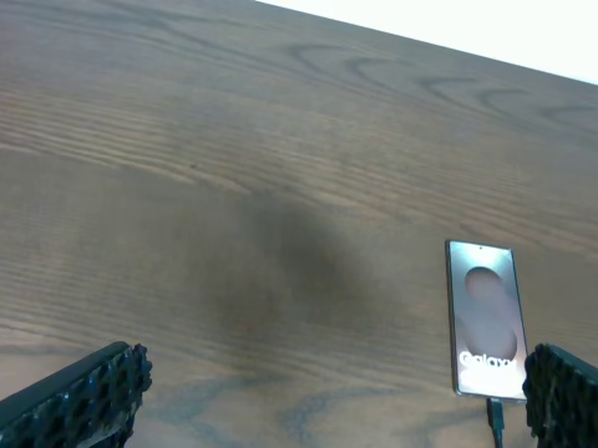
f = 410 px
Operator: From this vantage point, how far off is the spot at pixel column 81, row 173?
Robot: Relative to the camera, the spot at pixel column 81, row 173 sits at a depth of 42.8 centimeters.
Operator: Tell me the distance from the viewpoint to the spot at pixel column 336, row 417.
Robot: Seen from the camera, the spot at pixel column 336, row 417 lies at a depth of 33.9 centimeters.
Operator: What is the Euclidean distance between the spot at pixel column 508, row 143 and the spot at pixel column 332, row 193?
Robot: The real-world distance between the spot at pixel column 508, row 143 and the spot at pixel column 332, row 193 is approximately 27.5 centimeters.
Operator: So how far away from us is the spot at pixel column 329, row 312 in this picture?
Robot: The scene depth at the spot at pixel column 329, row 312 is 38.4 centimeters.
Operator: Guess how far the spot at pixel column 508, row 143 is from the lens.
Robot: Relative to the camera, the spot at pixel column 508, row 143 sits at a depth of 53.2 centimeters.
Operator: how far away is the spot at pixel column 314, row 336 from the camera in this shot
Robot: The scene depth at the spot at pixel column 314, row 336 is 37.2 centimeters.
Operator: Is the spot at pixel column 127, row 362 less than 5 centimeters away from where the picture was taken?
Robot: no
